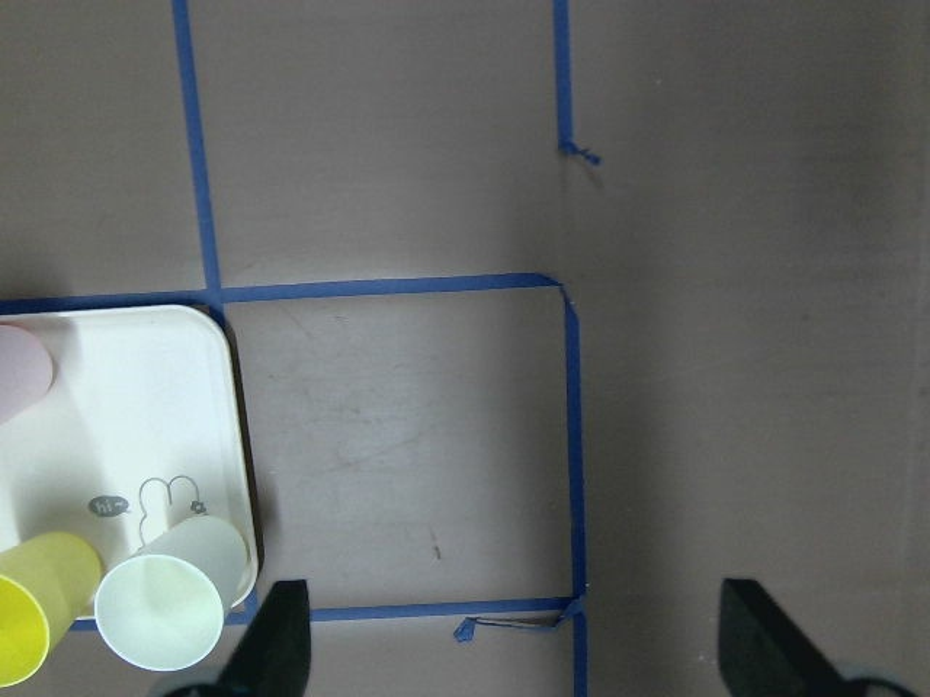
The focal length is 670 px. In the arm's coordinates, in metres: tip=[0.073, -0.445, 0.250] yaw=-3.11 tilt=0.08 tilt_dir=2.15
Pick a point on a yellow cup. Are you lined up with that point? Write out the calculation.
Yellow cup: pixel (50, 574)
Spot straight below the gripper: (475, 370)
Gap right in the image ~ -0.247 m
Gap up in the image ~ -0.102 m
Image right, in the arm's axes = (cos(yaw), sin(yaw)) = (cos(-3.11), sin(-3.11)) = (-1.000, -0.032)
Image up, in the arm's axes = (-sin(yaw), cos(yaw)) = (0.032, -1.000)
Move = gap right * image right + gap up * image up = -0.247 * (-1.000, -0.032) + (-0.102) * (0.032, -1.000) = (0.244, 0.110) m
Goal = tip + move = (0.073, -0.445) + (0.244, 0.110) = (0.317, -0.335) m
Distance to move = sqrt(0.244**2 + 0.110**2) = 0.268 m
Lined up (within 0.02 m)? 0.268 >= 0.02, so no
